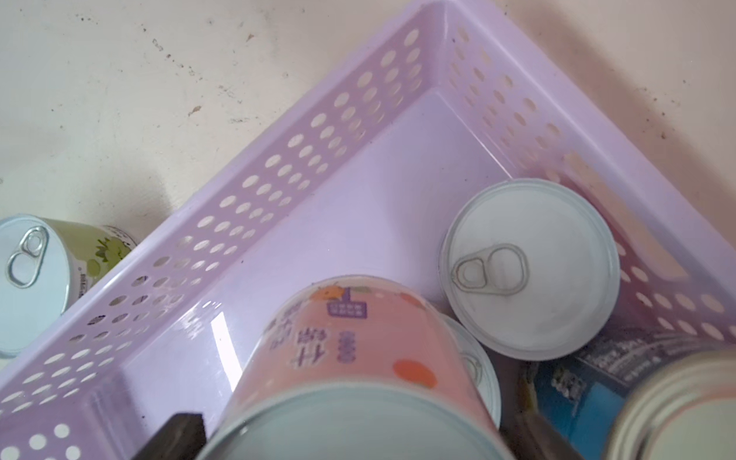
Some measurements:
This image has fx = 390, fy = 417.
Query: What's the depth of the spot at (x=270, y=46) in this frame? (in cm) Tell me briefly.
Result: I'd estimate 27.7 cm.
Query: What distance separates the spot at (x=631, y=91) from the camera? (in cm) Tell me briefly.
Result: 23.9 cm from the camera.
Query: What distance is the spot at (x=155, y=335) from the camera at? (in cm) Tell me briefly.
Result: Around 26.7 cm.
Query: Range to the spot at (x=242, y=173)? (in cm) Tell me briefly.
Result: 18.7 cm.
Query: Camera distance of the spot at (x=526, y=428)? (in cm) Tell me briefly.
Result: The camera is 9.4 cm from the spot at (x=526, y=428).
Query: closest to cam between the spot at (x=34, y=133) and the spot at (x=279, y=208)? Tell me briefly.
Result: The spot at (x=279, y=208) is nearer.
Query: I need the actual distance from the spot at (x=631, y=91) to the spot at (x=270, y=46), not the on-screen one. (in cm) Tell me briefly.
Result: ~23.9 cm
